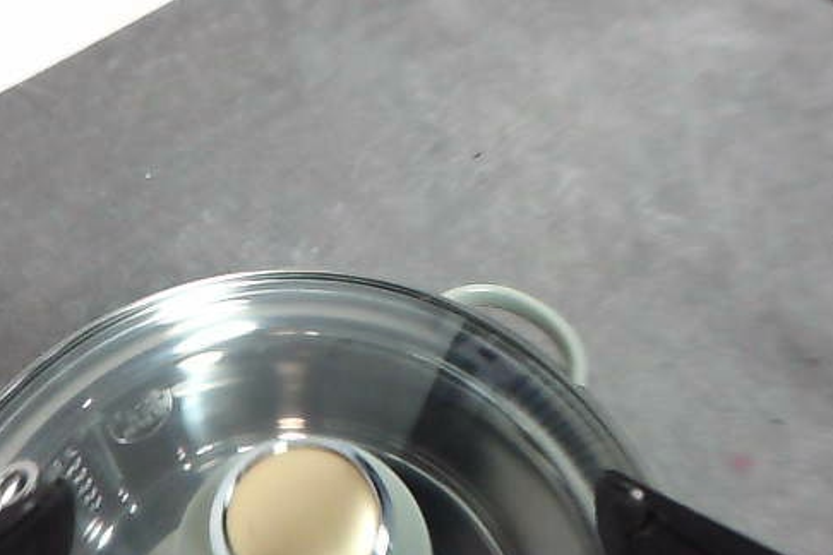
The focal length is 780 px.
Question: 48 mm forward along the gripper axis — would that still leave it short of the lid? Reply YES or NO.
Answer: YES

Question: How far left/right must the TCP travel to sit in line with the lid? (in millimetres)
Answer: That's 6 mm to the right.

